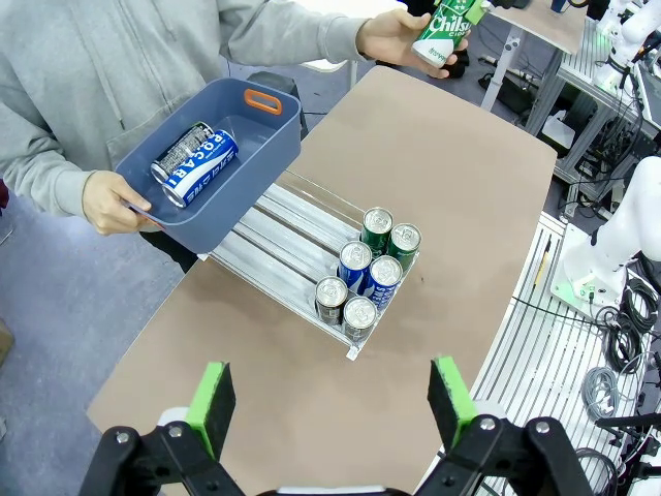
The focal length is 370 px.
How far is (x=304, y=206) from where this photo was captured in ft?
2.60

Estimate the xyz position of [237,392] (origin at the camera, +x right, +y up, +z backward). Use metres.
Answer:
(-0.173, -0.257, -0.627)

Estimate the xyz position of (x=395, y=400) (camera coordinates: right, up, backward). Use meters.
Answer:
(0.112, -0.269, -0.626)

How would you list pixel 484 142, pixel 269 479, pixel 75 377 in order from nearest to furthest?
pixel 269 479 < pixel 484 142 < pixel 75 377

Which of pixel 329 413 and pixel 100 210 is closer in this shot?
pixel 100 210

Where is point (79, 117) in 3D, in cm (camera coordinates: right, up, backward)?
(-40.8, 21.4, -47.3)

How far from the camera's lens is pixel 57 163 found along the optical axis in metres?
0.47

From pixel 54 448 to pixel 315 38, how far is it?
1.98m

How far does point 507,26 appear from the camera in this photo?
2.81 m

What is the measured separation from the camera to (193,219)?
1.467 ft

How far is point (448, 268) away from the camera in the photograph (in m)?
0.74

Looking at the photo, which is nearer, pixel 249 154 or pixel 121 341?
pixel 249 154

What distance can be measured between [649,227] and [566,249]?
37.5 cm

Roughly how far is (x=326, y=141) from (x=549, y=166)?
606 mm

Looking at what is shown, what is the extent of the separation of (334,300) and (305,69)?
224.5cm

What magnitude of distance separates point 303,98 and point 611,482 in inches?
95.72

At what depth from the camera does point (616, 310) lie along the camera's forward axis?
80.4cm

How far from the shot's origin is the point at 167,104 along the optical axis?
0.57m

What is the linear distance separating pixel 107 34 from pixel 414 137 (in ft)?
2.38

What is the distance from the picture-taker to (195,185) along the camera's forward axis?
53.3 cm

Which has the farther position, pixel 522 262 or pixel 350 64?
pixel 350 64

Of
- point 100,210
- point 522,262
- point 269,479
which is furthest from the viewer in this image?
point 522,262

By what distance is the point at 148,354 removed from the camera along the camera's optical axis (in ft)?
2.13
